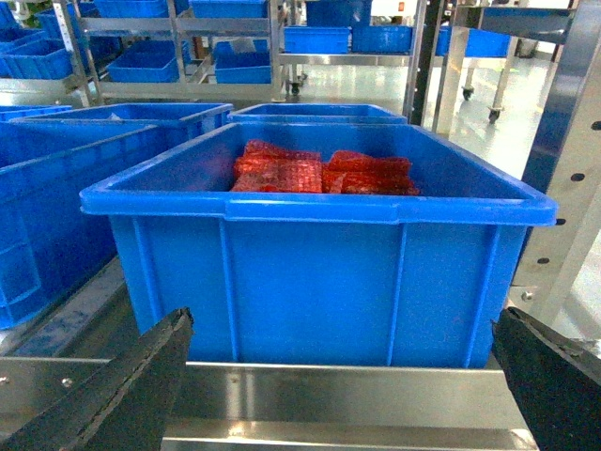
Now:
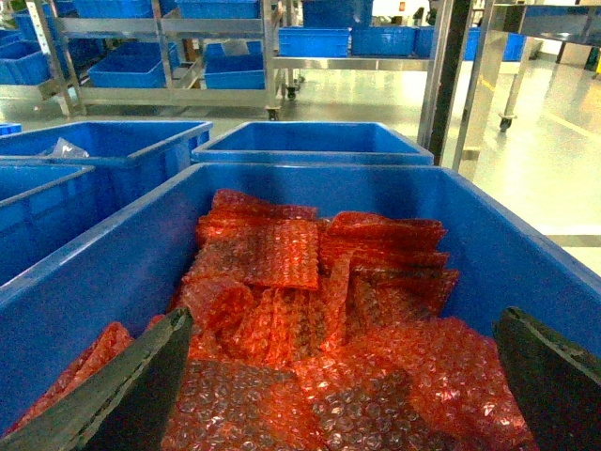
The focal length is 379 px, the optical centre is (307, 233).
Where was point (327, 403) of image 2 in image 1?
hidden
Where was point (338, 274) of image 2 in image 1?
[335, 186]
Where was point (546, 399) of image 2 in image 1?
on the gripper
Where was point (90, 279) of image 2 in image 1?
[188, 167]
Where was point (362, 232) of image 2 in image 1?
[352, 165]
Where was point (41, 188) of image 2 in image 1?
[130, 132]
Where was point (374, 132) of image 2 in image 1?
[367, 110]
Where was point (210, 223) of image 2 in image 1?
[244, 162]
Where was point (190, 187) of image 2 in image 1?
[230, 135]
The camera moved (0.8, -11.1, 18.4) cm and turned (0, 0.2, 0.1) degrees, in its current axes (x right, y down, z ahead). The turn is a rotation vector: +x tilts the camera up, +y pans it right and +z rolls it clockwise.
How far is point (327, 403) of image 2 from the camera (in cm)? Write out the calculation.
Match in image 1: hidden, so can't triangulate
Depth by eye ~ 23.6 cm
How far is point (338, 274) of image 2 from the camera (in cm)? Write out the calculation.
Match in image 1: (335, 186)
Lens distortion: small
Corrected for the turn = (335, 186) rotated by (0, -0.2, -0.1) degrees = (334, 186)
Shift in y = 186 - 274 = -88 px
Pixels from centre = 186 - 233 = -47 px
Depth = (focal length * move down - pixels from centre * move ahead) / shift = (379 * (-11.1) - (-47) * 18.4) / (-88) = (-4206.9 - (-864.8)) / (-88) = -3342.1 / (-88) = 38.0 cm
